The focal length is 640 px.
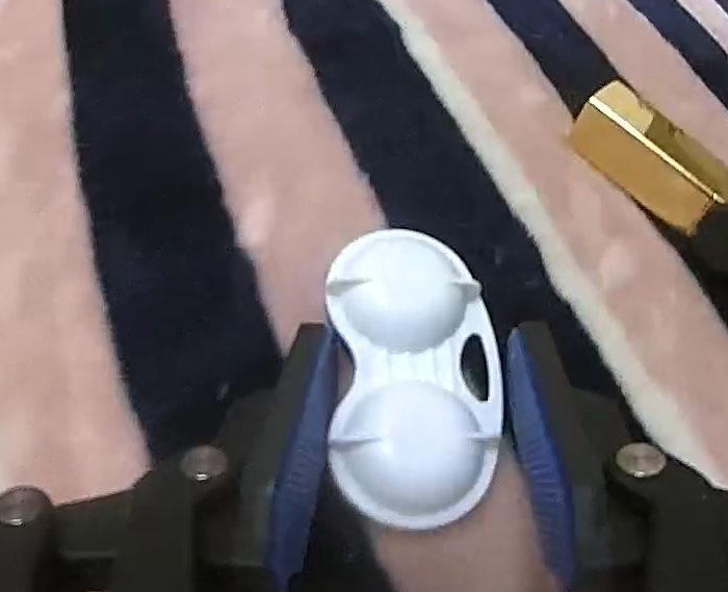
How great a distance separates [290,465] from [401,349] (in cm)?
3.9

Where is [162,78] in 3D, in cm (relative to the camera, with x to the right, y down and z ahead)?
(-5.4, -5.5, 15.6)

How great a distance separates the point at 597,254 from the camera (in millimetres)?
156

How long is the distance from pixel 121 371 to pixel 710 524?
10.4 centimetres

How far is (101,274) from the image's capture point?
0.418 ft

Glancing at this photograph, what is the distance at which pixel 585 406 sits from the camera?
9.8 cm

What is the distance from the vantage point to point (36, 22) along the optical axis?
15.6cm

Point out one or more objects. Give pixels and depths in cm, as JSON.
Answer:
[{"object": "bed", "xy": [10, 45], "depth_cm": 15.1}]

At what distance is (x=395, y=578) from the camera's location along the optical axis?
11.1 centimetres

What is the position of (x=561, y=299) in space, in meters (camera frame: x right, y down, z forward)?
(0.047, 0.002, 0.147)

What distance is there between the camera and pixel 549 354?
114 millimetres

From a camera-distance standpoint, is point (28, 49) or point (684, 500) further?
point (28, 49)

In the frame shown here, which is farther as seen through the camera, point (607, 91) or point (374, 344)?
point (607, 91)

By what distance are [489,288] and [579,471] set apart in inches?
2.67

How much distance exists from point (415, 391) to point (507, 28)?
5.39 inches

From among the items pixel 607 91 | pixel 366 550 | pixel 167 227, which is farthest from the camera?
pixel 607 91

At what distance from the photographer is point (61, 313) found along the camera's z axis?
121mm

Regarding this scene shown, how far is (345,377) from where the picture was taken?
4.95 inches
